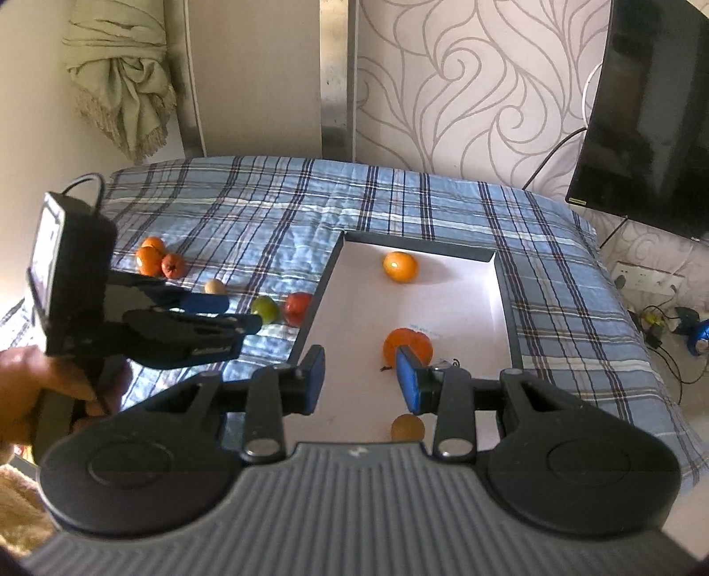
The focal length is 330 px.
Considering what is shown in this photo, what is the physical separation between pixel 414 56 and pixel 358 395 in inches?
22.65

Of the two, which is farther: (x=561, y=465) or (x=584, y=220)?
(x=584, y=220)

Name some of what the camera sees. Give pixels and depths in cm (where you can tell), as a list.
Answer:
- dark television [656,115]
- wall socket [643,277]
- knotted pale curtain [129,84]: 45.1 cm

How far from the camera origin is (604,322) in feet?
1.03

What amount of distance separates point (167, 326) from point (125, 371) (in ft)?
0.19

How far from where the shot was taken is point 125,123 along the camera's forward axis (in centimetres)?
48.7

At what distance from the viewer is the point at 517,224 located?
452mm

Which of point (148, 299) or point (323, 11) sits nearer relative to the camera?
point (148, 299)

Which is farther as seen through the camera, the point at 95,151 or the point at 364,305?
the point at 95,151

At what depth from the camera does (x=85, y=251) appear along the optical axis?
119 millimetres

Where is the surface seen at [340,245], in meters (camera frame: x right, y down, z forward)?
(-0.020, -0.029, 0.353)

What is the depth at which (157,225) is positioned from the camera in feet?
1.42

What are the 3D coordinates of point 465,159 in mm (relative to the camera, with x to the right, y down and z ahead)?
(222, -236, 638)

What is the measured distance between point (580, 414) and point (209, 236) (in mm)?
445

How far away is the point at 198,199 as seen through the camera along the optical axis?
484mm

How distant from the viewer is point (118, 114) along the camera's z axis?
46.0cm

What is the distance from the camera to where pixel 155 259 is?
34.0 cm

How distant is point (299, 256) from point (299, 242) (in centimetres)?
2.8
